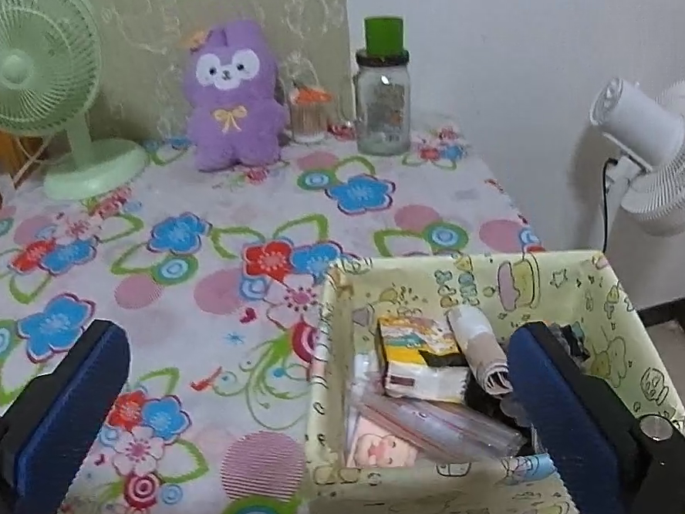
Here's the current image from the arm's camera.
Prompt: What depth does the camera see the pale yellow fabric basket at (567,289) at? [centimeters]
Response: Somewhere near 29.8 cm.

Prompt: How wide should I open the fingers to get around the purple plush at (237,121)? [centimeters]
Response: 12.2 cm, roughly.

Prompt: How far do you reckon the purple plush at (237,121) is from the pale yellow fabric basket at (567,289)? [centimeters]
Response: The distance is about 46.5 cm.

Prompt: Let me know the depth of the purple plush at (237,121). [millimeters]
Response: It's roughly 628 mm from the lens.

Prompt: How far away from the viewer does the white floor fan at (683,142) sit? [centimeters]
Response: It's roughly 59.4 cm from the lens.

